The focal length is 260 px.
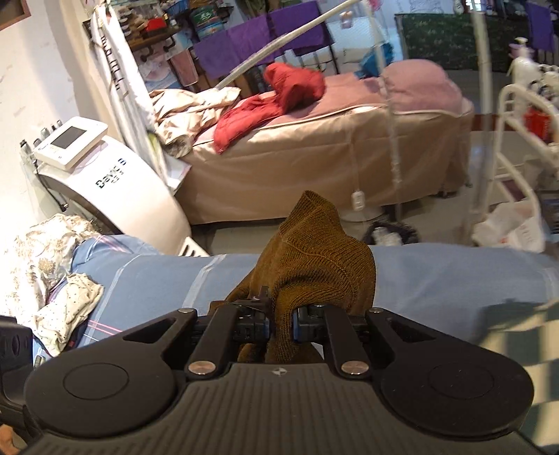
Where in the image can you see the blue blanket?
(437, 277)

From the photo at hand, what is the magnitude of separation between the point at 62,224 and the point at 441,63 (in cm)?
316.1

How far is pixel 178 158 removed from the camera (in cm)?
112.3

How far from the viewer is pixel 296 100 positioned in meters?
0.862

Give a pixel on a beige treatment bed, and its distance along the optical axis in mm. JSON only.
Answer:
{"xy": [314, 158], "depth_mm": 937}

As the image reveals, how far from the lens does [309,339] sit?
0.091 m

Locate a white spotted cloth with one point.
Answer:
[66, 305]

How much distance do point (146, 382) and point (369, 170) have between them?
37.53 inches

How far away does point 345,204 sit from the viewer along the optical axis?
1.059 meters

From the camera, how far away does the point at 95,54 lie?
67.6 cm

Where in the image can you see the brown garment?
[314,266]

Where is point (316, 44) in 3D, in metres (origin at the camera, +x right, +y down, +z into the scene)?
(0.207, -1.071, 1.225)

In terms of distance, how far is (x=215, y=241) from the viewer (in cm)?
140.3

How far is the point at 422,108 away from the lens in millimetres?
692

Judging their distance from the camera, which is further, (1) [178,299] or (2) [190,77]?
(2) [190,77]

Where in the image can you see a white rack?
(531, 135)

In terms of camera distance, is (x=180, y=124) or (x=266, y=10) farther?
(x=266, y=10)

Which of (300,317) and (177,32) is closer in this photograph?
(300,317)

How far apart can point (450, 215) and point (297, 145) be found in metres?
0.730

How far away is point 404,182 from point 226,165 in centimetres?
73.0

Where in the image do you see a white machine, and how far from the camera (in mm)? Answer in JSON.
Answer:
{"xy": [105, 182], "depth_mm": 837}

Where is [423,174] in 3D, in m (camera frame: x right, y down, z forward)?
(0.511, -0.195, 0.816)

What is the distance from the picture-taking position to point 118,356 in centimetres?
5.3
